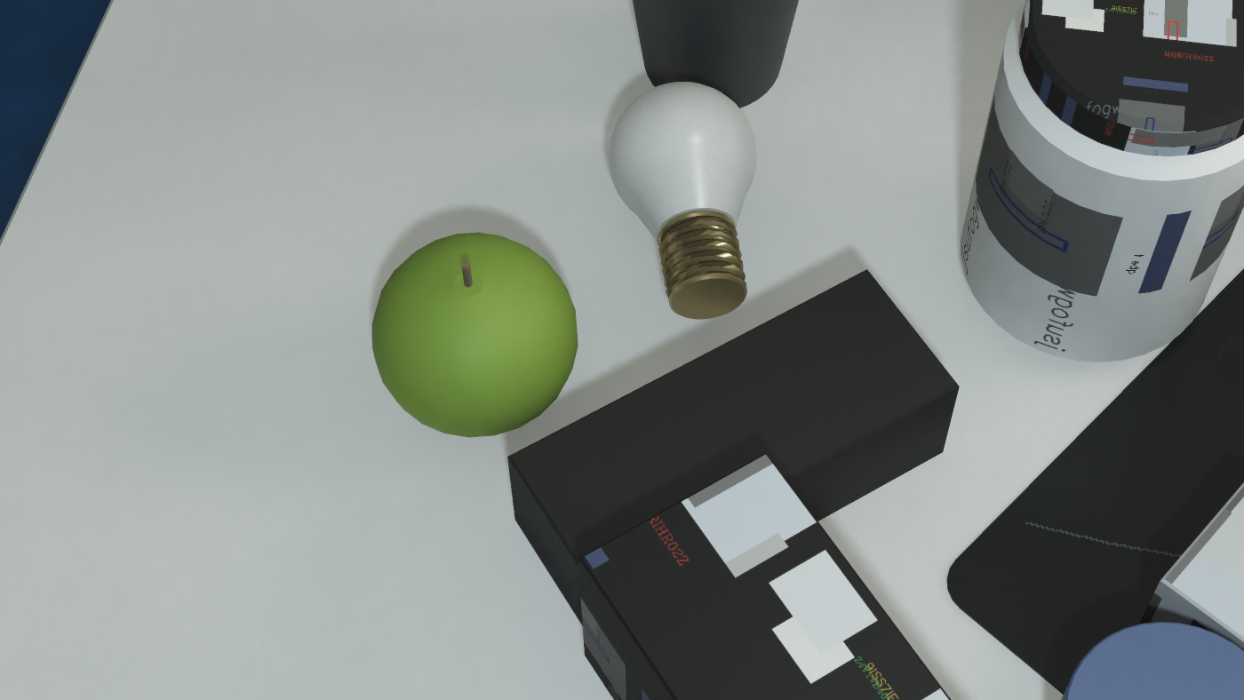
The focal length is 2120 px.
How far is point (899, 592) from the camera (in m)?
0.641
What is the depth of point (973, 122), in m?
0.732
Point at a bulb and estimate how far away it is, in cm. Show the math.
Location: (689, 189)
Opposite edges: (671, 309), (688, 82)
Span in pixels = √((688 − 671)² + (309 − 82)²) = 228 px
Real span ≈ 7.5 cm
Depth = focal length × real span ÷ span in pixels = 2120 × 7.5 ÷ 228 = 69.7 cm
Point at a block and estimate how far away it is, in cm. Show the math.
Location: (737, 406)
Opposite edges: (538, 554), (929, 349)
Span in pixels = √((929 − 538)² + (554 − 349)²) = 441 px
Real span ≈ 13.2 cm
Depth = focal length × real span ÷ span in pixels = 2120 × 13.2 ÷ 441 = 63.5 cm
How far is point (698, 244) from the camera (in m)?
0.664
